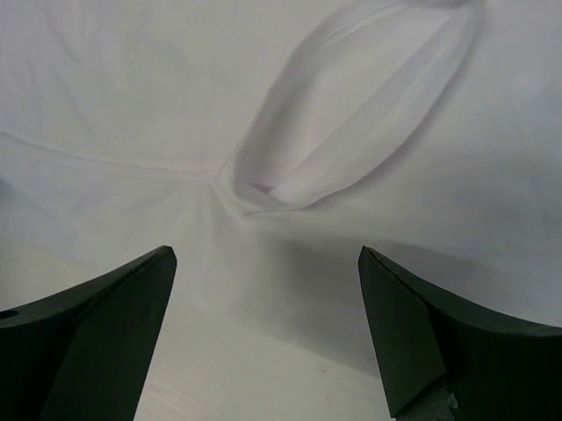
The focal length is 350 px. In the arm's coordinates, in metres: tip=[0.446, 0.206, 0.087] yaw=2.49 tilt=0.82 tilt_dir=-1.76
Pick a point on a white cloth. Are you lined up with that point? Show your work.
White cloth: pixel (147, 138)
Spot straight below the gripper: (320, 225)
Offset right in the image ≈ -0.137 m
Offset up in the image ≈ 0.055 m
Image right, in the arm's axes = (cos(yaw), sin(yaw)) = (cos(2.49), sin(2.49)) = (-0.795, 0.606)
Image up, in the arm's axes = (-sin(yaw), cos(yaw)) = (-0.606, -0.795)
Move = offset right × image right + offset up × image up = -0.137 × (-0.795, 0.606) + 0.055 × (-0.606, -0.795) = (0.076, -0.127) m
New position = tip + move = (0.446, 0.206) + (0.076, -0.127) = (0.522, 0.079) m
Distance to move = √(0.076² + (-0.127)²) = 0.148 m
Lined up (within 0.02 m)? 0.148 ≥ 0.02, so no
